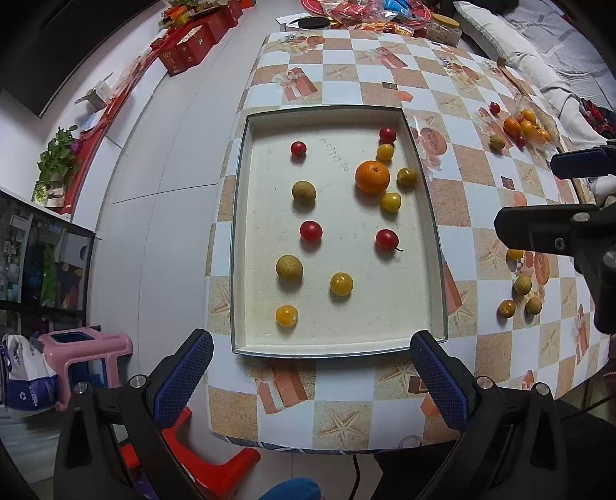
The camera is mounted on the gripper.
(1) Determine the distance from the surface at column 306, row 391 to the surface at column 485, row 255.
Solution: 26.5 cm
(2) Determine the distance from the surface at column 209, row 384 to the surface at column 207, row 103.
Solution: 147.4 cm
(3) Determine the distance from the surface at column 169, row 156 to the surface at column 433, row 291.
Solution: 134.2 cm
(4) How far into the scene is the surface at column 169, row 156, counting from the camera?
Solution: 102.8 cm
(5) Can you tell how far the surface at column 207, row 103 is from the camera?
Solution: 109.0 cm
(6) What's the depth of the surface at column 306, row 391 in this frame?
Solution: 22.7 cm
